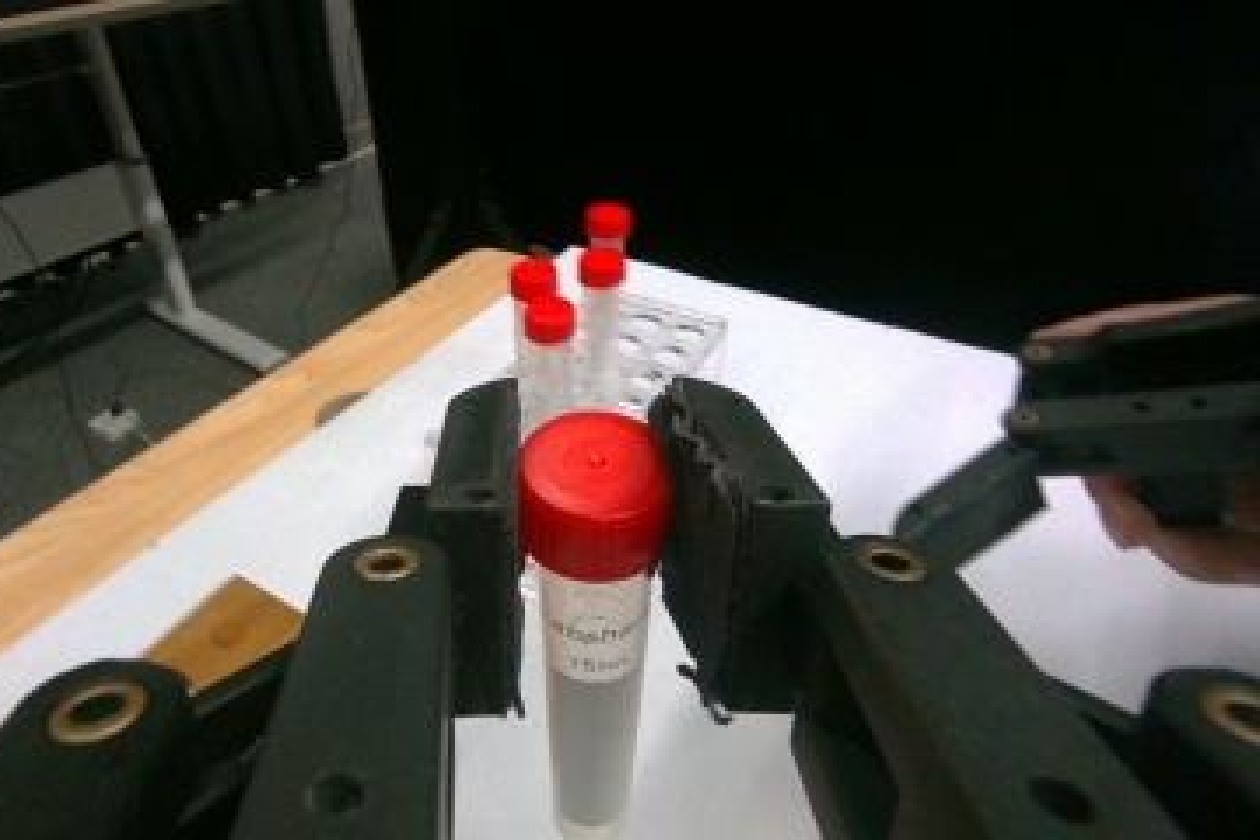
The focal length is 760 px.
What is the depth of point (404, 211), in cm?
152.4
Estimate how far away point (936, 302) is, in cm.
98.4
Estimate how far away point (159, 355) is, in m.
1.695
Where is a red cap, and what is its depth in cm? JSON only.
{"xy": [596, 484], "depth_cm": 8.2}
